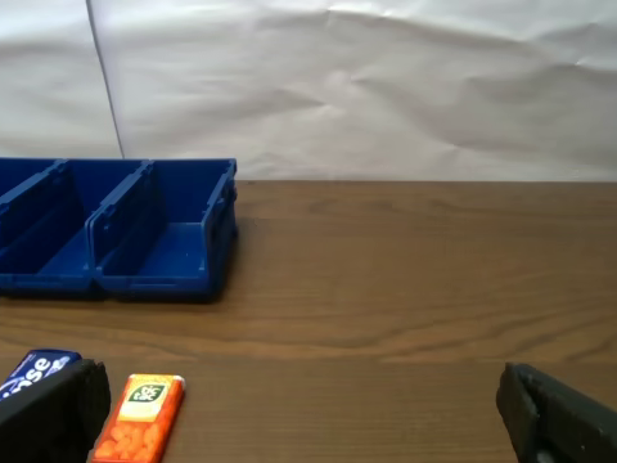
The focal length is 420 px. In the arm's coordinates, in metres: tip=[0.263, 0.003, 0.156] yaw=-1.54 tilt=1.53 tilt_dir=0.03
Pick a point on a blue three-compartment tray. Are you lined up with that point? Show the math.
Blue three-compartment tray: at (22, 225)
Spot straight below the gripper: below the picture
Offset right in the picture ≈ -0.274 m
Offset up in the picture ≈ 0.269 m
Picture right, in the arm's axes = (cos(yaw), sin(yaw)) = (cos(-1.54), sin(-1.54)) = (0.031, -1.000)
Picture up, in the arm's axes = (-sin(yaw), cos(yaw)) = (1.000, 0.031)
Move = offset right * picture right + offset up * picture up = -0.274 * (0.031, -1.000) + 0.269 * (1.000, 0.031) = (0.261, 0.282) m
New position = tip + move = (0.263, 0.003) + (0.261, 0.282) = (0.524, 0.285) m
Length of the move = sqrt(0.261^2 + 0.282^2) = 0.384 m
Lined up (within 0.02 m)? 0.384 >= 0.02, so no
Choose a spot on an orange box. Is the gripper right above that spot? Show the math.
Orange box: at (134, 436)
Spot straight below the gripper: below the picture
Offset right in the picture ≈ -0.107 m
Offset up in the picture ≈ 0.083 m
Picture right, in the arm's axes = (cos(yaw), sin(yaw)) = (cos(-1.54), sin(-1.54)) = (0.031, -1.000)
Picture up, in the arm's axes = (-sin(yaw), cos(yaw)) = (1.000, 0.031)
Move = offset right * picture right + offset up * picture up = -0.107 * (0.031, -1.000) + 0.083 * (1.000, 0.031) = (0.080, 0.110) m
New position = tip + move = (0.263, 0.003) + (0.080, 0.110) = (0.343, 0.113) m
Length of the move = sqrt(0.080^2 + 0.110^2) = 0.136 m
Lined up (within 0.02 m)? 0.136 >= 0.02, so no
